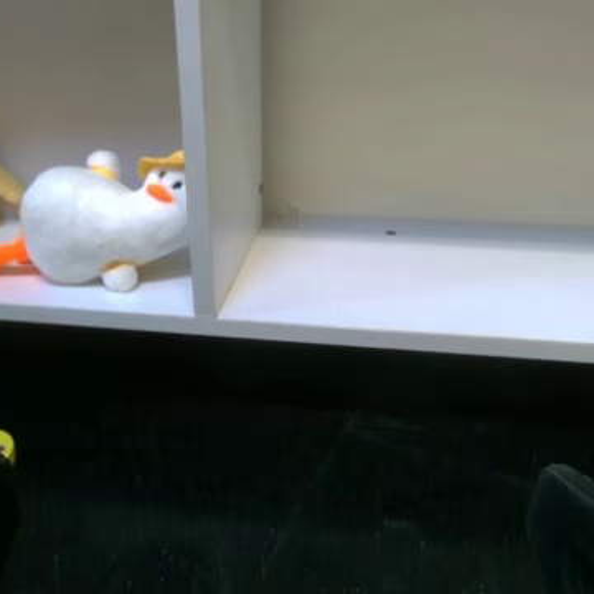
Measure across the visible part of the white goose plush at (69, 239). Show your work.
True size ≈ 7.4 cm
Edge pixels: (69, 167), (69, 282)
Apparent size = 282 - 167 = 115 px
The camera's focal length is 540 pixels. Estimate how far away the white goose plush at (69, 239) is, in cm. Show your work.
Distance = focal length × true size / apparent size = 540 × 7.4 / 115 = 34.7 cm
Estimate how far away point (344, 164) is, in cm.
46.5
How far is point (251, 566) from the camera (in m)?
0.274
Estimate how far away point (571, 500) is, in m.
0.085
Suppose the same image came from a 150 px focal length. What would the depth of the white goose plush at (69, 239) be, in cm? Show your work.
Distance = focal length × true size / apparent size = 150 × 7.4 / 115 = 9.7 cm
